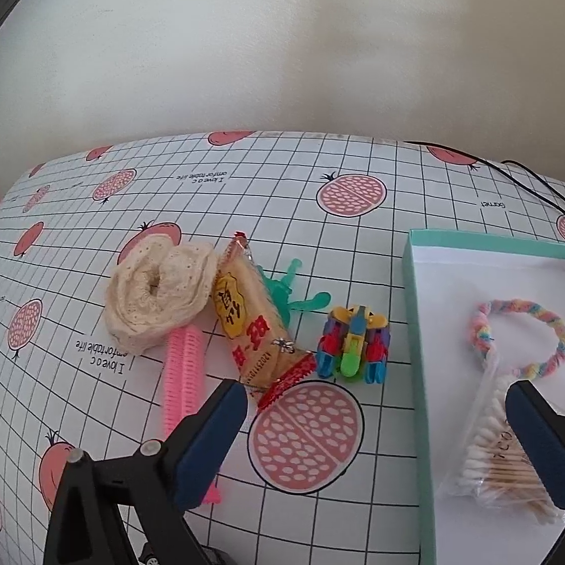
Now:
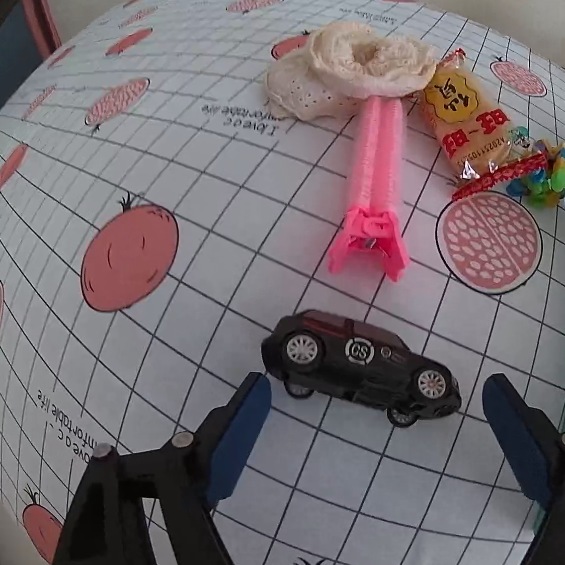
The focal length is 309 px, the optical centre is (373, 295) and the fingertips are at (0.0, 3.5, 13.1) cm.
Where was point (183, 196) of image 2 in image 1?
[81, 436]
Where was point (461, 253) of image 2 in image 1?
[273, 462]
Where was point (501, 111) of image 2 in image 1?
[273, 312]
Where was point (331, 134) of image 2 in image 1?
[160, 365]
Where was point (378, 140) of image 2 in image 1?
[177, 375]
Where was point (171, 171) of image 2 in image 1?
[69, 412]
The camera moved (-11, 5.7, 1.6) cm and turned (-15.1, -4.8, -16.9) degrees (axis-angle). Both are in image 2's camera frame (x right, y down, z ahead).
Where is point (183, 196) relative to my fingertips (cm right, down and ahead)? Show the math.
Match in image 1: (81, 436)
Lens distortion: too large to triangulate
Estimated depth ~ 14.5 cm
Right of the camera ~ -10.8 cm
Down from the camera ~ -5.6 cm
From the fingertips = (right, down, depth) - fingertips = (-10.8, -5.6, 14.5) - (0.0, 3.5, 13.1) = (-10.8, -9.1, 1.4) cm
Between the fingers? no
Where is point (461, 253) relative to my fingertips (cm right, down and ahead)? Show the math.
Match in image 1: (273, 462)
Lens distortion: too large to triangulate
Estimated depth ~ 15.8 cm
Right of the camera ~ 4.7 cm
Down from the camera ~ -2.2 cm
From the fingertips = (right, down, depth) - fingertips = (4.7, -2.2, 15.8) - (0.0, 3.5, 13.1) = (4.7, -5.7, 2.7) cm
Between the fingers? no
